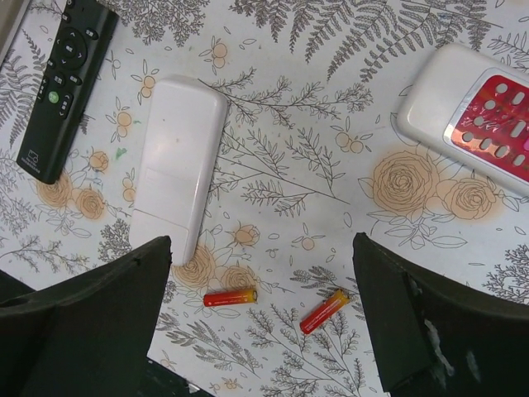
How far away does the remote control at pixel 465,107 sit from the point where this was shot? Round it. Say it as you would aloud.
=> Eighteen centimetres
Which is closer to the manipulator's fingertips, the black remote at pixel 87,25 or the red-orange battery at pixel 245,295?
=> The red-orange battery
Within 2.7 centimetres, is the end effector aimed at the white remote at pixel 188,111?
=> No
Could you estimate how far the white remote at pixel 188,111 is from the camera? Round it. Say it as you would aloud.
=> Twenty-two centimetres
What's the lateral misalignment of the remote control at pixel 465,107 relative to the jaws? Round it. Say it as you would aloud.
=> Right: eleven centimetres
